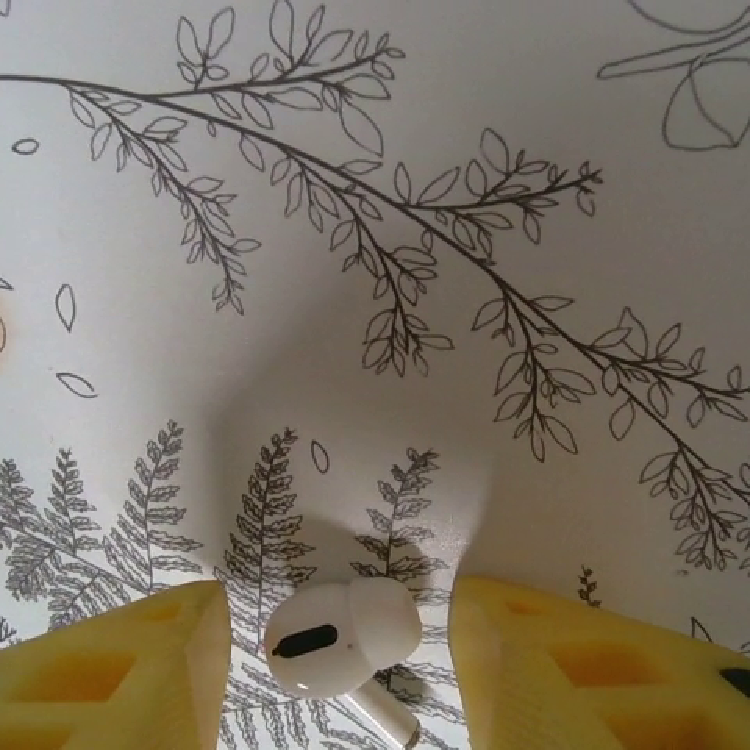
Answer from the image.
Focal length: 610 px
* **the earbud at (339, 633) distance from fingertips (cm):** 0.8
